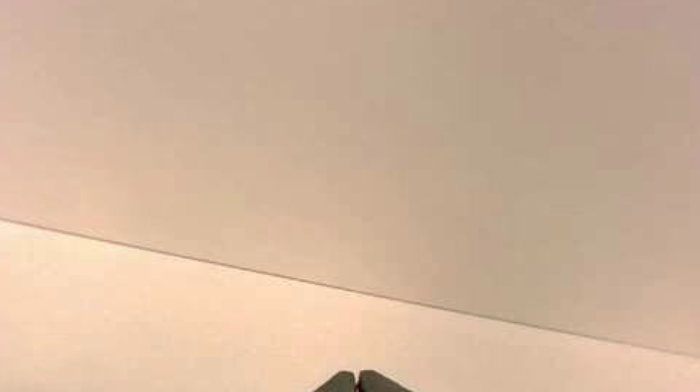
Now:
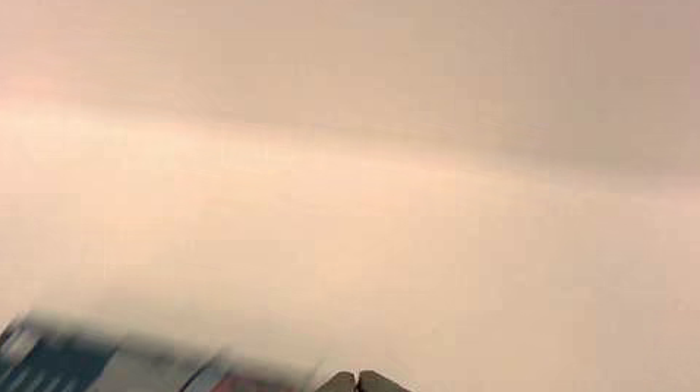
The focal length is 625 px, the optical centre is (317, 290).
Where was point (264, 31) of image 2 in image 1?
[192, 163]
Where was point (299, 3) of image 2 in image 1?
[226, 142]
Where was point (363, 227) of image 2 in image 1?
[274, 348]
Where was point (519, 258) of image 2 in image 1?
[418, 382]
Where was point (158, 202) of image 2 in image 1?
[73, 313]
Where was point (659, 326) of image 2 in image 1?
out of view
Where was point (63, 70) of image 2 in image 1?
out of view
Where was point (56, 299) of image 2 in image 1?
out of view
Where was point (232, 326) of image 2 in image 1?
out of view
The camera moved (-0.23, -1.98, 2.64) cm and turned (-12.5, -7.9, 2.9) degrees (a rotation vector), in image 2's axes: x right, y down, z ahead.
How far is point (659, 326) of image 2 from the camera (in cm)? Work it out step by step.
Same point in image 1: out of view, so can't triangulate
Depth by eye: about 54.1 cm
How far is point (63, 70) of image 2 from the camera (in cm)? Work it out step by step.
Same point in image 1: out of view, so can't triangulate
Depth by eye: about 79.7 cm
